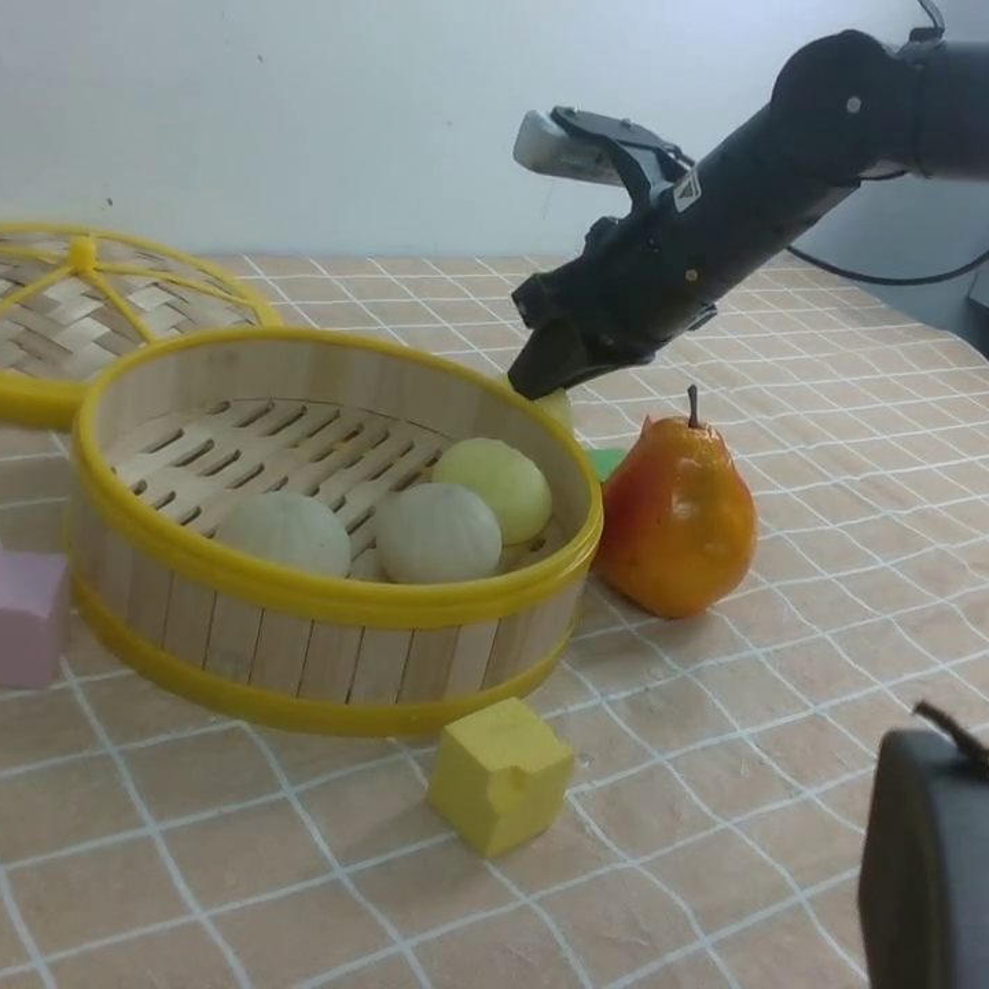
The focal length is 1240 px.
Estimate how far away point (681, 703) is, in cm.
52.9
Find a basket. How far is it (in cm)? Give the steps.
Position in the image: (316, 592)
Edge pixels: (79, 504), (588, 562)
Apparent size = sqrt((588 - 79)^2 + (562 - 504)^2) = 512 px
Actual size: about 19.2 cm
Depth = focal length * actual size / apparent size = 1240 * 19.2 / 512 = 46.5 cm
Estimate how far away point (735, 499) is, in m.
0.560
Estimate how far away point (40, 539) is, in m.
0.512
